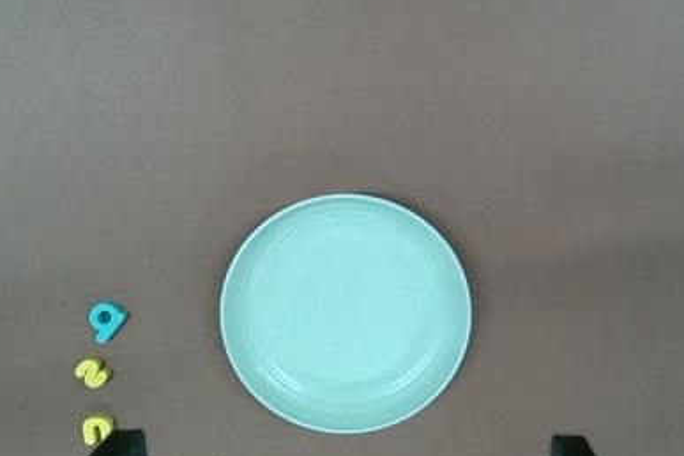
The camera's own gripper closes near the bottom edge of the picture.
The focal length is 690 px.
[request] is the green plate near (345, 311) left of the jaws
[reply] Yes
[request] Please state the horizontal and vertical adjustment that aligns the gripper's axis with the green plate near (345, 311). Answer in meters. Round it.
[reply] 0.03 m to the left, 0.08 m down
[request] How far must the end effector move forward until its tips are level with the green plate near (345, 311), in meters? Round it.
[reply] 0.39 m
